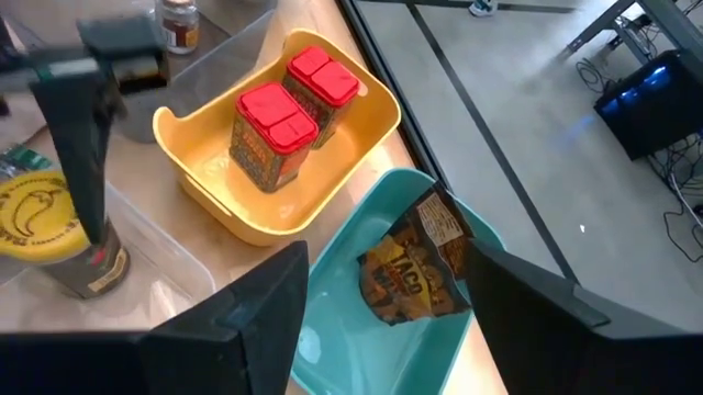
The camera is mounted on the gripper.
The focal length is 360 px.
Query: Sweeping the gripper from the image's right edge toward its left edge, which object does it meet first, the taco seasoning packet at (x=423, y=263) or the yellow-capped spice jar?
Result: The taco seasoning packet.
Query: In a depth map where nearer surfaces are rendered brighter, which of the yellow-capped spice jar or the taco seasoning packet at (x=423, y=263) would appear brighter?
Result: The yellow-capped spice jar.
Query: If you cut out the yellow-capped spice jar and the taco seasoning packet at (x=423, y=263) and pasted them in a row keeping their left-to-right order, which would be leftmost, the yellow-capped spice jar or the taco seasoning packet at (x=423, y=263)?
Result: The yellow-capped spice jar.
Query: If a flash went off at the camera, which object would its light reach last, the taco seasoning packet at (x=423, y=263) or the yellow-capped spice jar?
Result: The taco seasoning packet.
